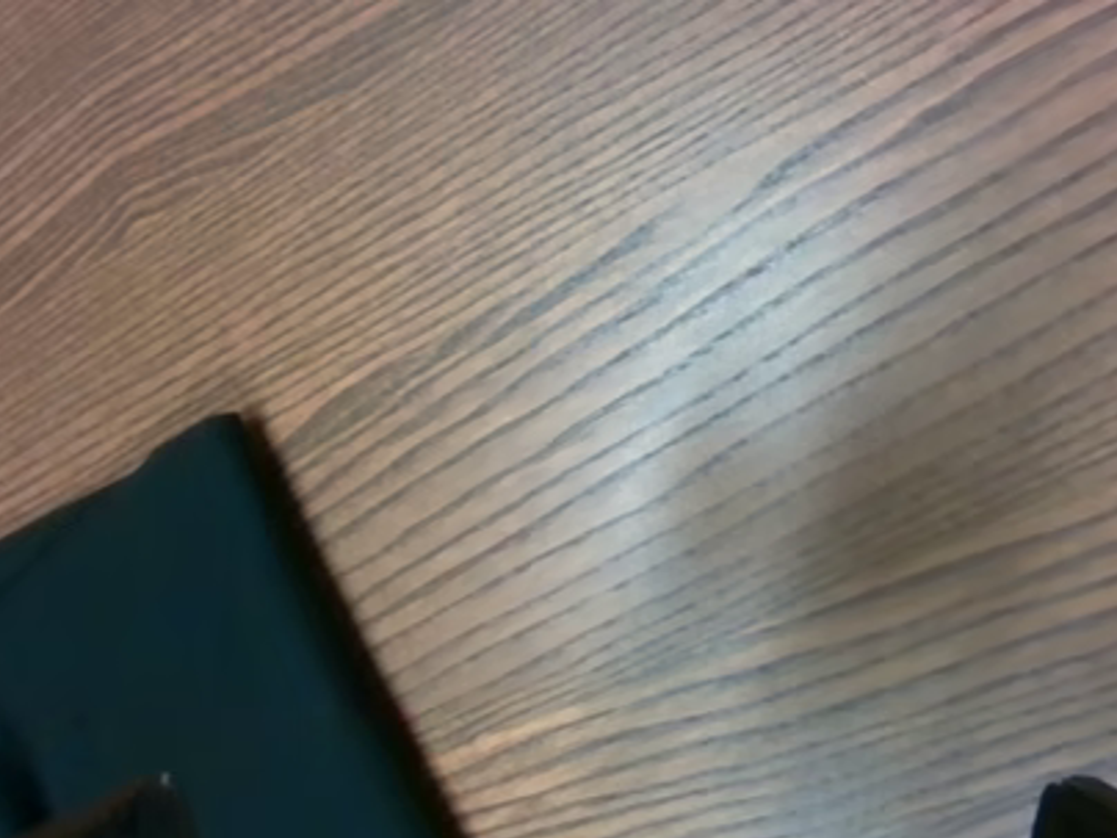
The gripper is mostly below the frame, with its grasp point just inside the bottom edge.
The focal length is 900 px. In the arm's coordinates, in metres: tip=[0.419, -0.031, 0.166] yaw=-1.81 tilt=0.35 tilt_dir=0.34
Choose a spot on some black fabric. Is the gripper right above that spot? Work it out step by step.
Black fabric: at (125, 651)
Spot straight below the gripper: (731, 535)
Error right in the picture ≈ -0.212 m
Error up in the picture ≈ -0.053 m
Picture right, in the arm's axes = (cos(yaw), sin(yaw)) = (cos(-1.81), sin(-1.81)) = (-0.237, -0.972)
Picture up, in the arm's axes = (-sin(yaw), cos(yaw)) = (0.972, -0.237)
Move = error right * picture right + error up * picture up = -0.212 * (-0.237, -0.972) + (-0.053) * (0.972, -0.237) = (-0.001, 0.219) m
Goal = tip + move = (0.419, -0.031) + (-0.001, 0.219) = (0.418, 0.188) m
Distance to move = sqrt((-0.001)^2 + 0.219^2) = 0.219 m
Lined up (within 0.02 m)? 0.219 >= 0.02, so no
